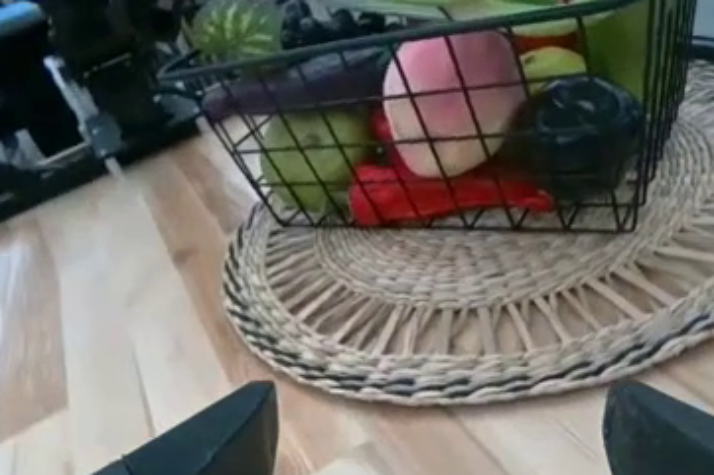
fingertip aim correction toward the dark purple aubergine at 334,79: left 3.7 centimeters, then up 4.3 centimeters
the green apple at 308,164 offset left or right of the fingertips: left 5.4 centimeters
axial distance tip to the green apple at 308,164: 31.1 centimeters
